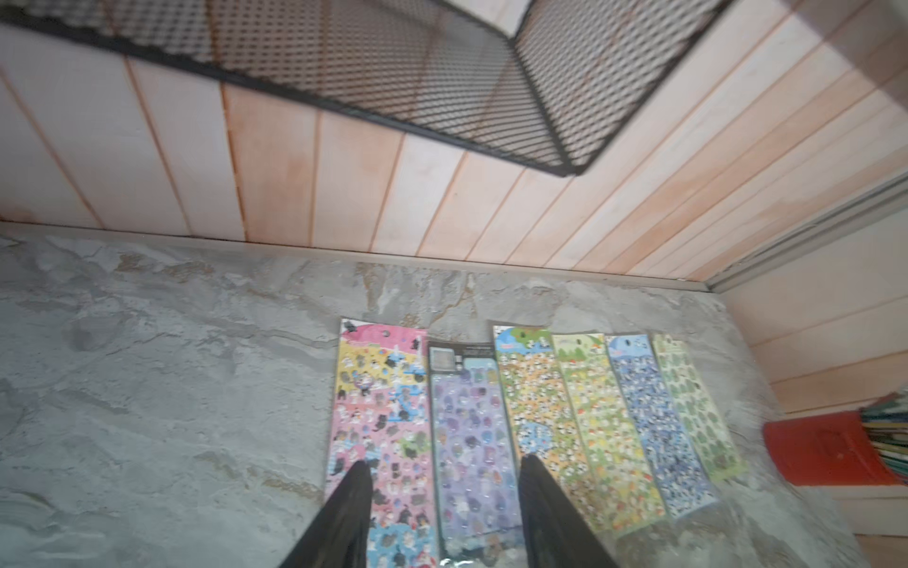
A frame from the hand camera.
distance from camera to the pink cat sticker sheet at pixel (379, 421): 12 inches
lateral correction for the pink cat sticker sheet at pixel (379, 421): left
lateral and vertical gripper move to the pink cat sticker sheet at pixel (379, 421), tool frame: 3 inches left, 6 inches down
